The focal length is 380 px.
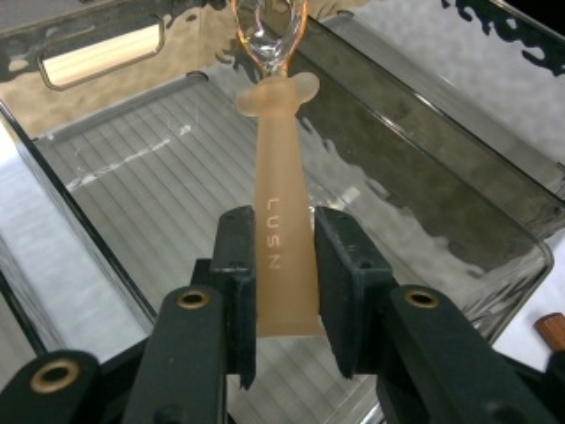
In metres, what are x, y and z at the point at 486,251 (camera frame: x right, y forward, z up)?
(0.102, 0.201, -0.020)

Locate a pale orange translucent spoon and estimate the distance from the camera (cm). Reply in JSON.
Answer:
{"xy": [279, 230], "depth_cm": 8.7}

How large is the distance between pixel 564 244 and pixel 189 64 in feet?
1.02

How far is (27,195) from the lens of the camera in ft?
0.73

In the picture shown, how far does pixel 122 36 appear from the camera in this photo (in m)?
0.24

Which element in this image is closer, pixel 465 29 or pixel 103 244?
pixel 103 244

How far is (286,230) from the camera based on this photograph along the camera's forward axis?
0.286ft

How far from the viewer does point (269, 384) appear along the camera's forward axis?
194mm

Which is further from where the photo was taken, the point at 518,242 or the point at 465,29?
the point at 465,29

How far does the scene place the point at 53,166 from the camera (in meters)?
0.23

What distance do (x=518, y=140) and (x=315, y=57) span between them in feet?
0.69

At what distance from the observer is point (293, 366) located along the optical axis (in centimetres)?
20.2

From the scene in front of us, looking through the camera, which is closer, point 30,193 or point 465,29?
point 30,193

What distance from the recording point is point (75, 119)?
257 millimetres

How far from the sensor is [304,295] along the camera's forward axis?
0.277 feet

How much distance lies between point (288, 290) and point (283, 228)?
0.01m

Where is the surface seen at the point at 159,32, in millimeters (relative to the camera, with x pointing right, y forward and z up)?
(-87, 263, 126)

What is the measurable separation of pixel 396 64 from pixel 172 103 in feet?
0.70
